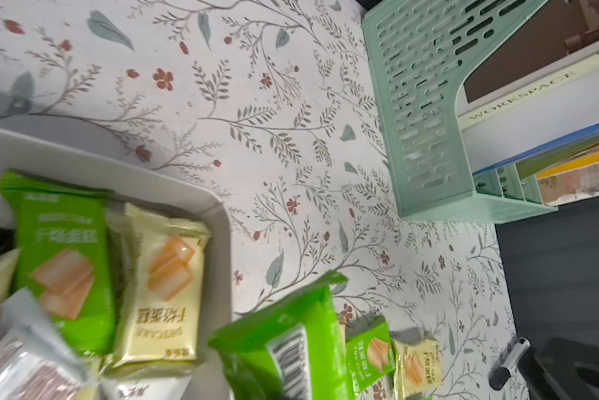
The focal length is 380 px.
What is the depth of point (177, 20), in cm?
30.3
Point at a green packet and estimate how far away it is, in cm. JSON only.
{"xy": [63, 268], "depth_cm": 18.6}
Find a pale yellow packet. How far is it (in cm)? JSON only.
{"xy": [165, 242], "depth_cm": 20.7}
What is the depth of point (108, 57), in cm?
25.6
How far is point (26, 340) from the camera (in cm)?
15.7
